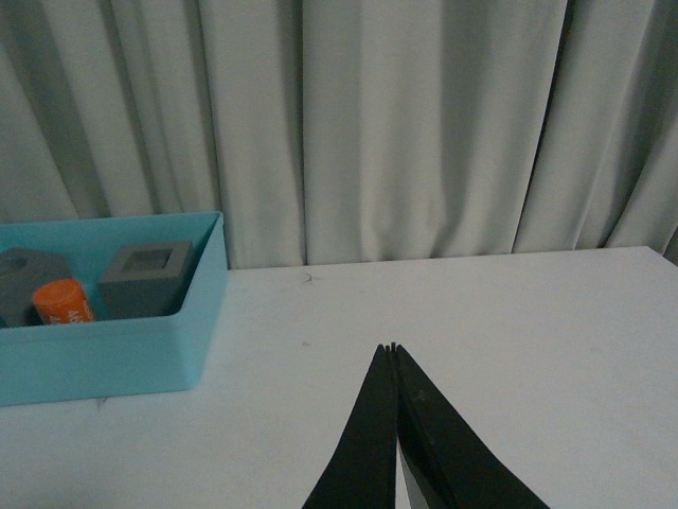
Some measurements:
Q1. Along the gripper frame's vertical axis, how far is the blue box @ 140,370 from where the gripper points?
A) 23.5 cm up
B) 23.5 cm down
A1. B

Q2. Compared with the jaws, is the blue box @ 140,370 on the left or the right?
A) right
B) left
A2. B

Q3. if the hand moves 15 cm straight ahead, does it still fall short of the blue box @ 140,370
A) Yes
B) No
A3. A

